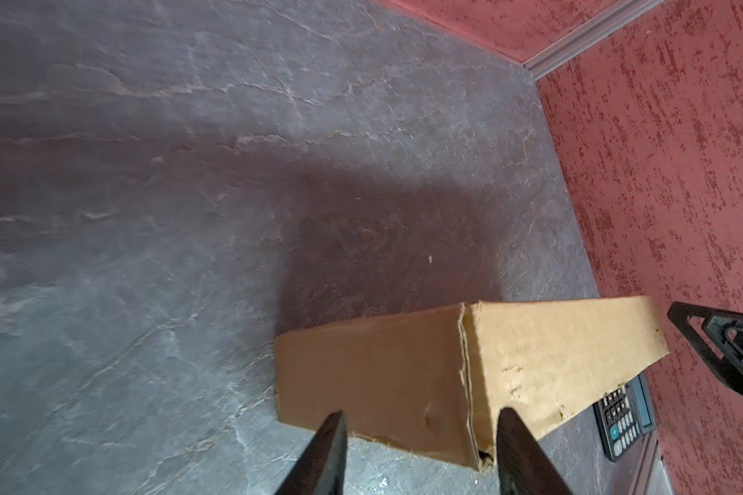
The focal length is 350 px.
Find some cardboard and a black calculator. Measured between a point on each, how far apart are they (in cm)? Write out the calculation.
Cardboard: pixel (423, 376), depth: about 13.3 cm
Black calculator: pixel (625, 409), depth: about 56.7 cm
Offset in the image plane: about 40.1 cm
Depth offset = 56.7 - 13.3 = 43.4 cm
Distance = sqrt(offset in the image plane^2 + depth offset^2) = sqrt(40.1^2 + 43.4^2) = 59.1 cm
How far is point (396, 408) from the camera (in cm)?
14.3
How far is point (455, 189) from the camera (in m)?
0.421
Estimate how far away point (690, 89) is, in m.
0.597
